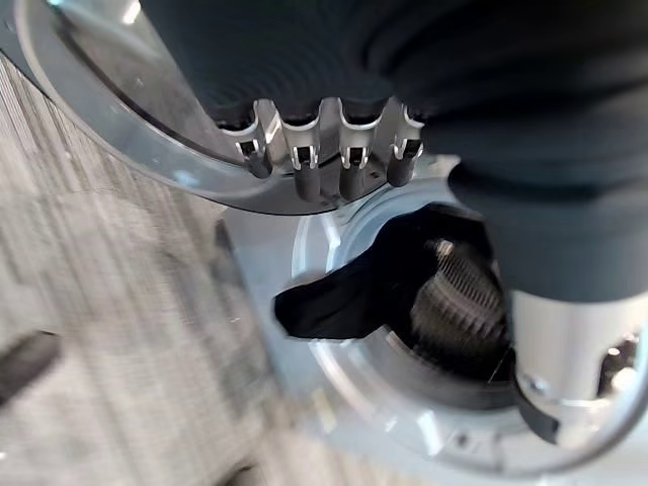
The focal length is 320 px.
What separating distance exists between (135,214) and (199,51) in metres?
0.605

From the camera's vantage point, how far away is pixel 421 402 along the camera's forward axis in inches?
18.94

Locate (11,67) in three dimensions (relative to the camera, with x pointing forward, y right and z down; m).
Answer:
(0.476, -0.496, -0.303)

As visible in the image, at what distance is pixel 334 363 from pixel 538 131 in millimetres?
556

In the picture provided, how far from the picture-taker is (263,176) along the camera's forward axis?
0.547ft

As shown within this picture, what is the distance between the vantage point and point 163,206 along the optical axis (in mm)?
608

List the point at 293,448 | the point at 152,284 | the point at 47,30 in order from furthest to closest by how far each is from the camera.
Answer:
the point at 293,448, the point at 152,284, the point at 47,30

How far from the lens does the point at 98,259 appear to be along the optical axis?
20.83 inches

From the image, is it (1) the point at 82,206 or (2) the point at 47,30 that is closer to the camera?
(2) the point at 47,30

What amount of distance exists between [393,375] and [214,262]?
418 millimetres

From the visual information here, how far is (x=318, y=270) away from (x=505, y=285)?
436mm

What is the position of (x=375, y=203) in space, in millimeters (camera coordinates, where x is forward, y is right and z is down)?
(425, 59, -80)

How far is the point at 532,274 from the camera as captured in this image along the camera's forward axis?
9.0cm

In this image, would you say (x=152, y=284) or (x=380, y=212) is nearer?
(x=380, y=212)

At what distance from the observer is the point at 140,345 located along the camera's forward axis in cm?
55.4

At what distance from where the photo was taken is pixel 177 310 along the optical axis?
0.600 meters

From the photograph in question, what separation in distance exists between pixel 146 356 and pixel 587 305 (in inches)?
24.85

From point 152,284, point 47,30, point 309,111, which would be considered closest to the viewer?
point 309,111

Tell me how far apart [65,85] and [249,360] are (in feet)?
1.844

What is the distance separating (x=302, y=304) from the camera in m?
0.515

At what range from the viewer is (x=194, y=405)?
0.601 meters

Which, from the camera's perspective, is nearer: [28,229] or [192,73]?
[192,73]

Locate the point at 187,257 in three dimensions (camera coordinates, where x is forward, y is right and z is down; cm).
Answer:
(62.6, -28.4, -0.8)
